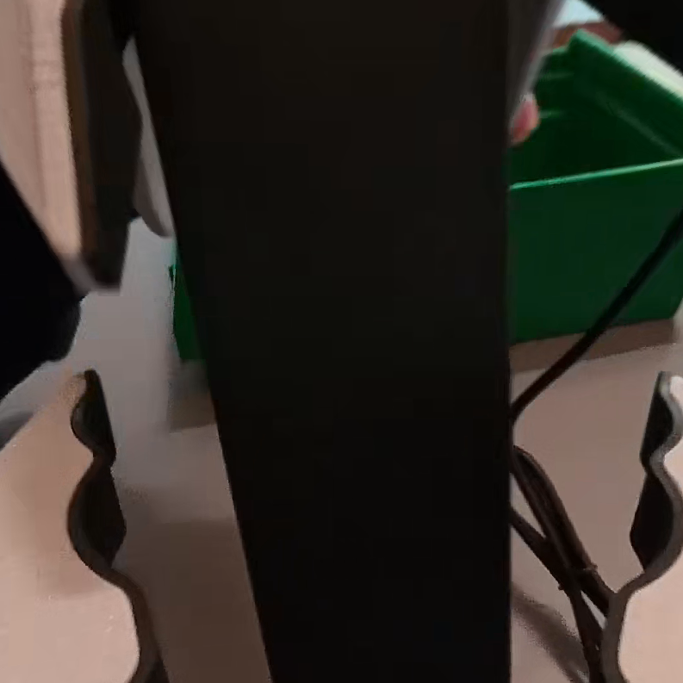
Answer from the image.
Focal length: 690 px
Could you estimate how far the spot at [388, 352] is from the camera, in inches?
Approximately 4.1 in.

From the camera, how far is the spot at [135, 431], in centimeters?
Depth: 35.7 cm.

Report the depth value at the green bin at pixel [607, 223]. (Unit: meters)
It's about 0.345 m away.

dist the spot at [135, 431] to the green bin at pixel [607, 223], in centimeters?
Roughly 25.9 cm.

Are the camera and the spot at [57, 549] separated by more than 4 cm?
yes

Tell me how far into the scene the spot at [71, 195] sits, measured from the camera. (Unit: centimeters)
The camera is 6.7 cm from the spot at [71, 195].

